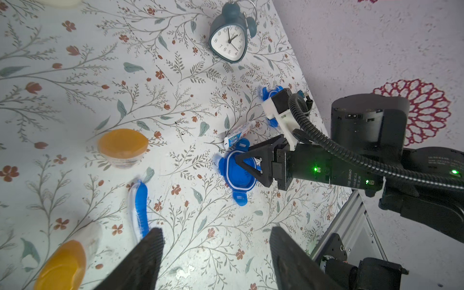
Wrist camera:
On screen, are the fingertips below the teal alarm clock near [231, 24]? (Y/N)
Y.
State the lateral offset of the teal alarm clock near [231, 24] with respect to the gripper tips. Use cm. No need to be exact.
Right 2 cm.
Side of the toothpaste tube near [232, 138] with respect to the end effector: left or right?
Right.
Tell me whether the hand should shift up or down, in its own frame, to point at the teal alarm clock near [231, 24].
Up.
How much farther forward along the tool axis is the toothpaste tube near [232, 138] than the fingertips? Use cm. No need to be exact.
25 cm.
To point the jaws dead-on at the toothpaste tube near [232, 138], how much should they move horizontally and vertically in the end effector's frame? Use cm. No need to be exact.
Right 2 cm, down 6 cm.
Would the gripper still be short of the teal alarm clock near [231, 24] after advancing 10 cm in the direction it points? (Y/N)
Y.
